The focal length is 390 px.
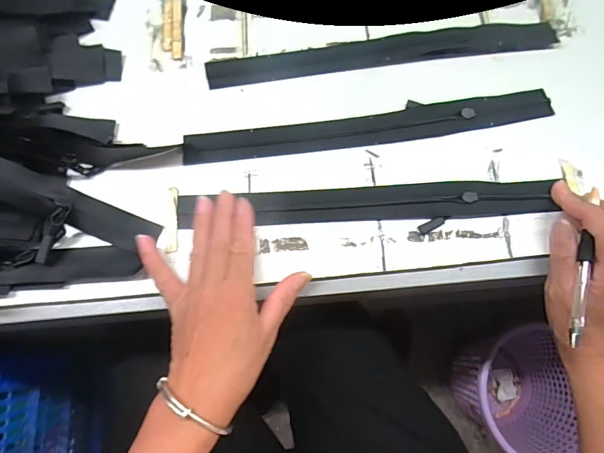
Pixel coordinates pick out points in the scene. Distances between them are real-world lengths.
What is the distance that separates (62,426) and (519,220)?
2.305 feet

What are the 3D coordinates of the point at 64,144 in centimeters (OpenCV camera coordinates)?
(-20.1, -7.0, 33.4)

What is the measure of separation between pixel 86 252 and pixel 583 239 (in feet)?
1.381

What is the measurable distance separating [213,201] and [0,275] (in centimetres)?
17.9

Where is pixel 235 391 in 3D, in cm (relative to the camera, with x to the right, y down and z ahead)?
(-4.8, 11.8, 28.2)

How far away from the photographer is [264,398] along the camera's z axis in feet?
1.475

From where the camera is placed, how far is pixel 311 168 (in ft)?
1.199

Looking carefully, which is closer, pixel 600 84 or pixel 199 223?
pixel 199 223

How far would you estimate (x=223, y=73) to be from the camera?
0.387 m

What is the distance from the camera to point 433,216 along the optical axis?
13.93 inches

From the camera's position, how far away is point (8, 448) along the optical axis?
512 mm

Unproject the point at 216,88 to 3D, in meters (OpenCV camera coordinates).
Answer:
(-0.083, -0.134, 0.382)

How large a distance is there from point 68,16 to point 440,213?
399mm

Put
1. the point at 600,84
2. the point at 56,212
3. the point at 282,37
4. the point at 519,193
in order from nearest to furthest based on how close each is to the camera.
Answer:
the point at 56,212 < the point at 519,193 < the point at 282,37 < the point at 600,84

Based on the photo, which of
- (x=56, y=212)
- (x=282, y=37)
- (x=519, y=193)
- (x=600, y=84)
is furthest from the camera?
(x=600, y=84)

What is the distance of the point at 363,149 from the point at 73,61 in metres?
0.288

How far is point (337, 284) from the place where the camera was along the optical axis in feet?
1.144

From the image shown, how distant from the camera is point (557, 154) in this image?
1.800 ft

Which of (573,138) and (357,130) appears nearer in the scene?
(357,130)

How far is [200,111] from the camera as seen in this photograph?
375 millimetres

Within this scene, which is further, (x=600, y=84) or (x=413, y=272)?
(x=600, y=84)

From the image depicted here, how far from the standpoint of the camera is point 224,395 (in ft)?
0.906

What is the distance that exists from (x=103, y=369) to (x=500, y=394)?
912mm
